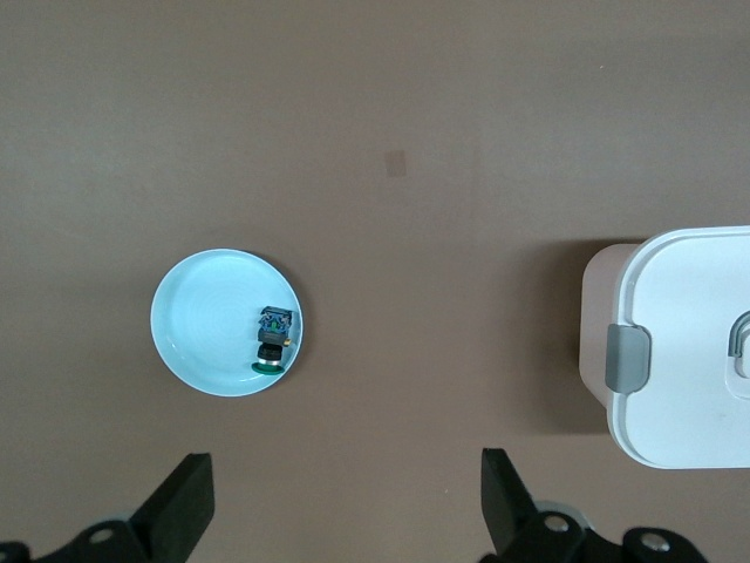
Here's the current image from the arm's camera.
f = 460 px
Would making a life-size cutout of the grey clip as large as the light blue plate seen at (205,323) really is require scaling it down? no
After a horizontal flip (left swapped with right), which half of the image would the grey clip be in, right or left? left
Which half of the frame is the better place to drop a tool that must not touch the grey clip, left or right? left
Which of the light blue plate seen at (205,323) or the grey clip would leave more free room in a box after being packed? the grey clip
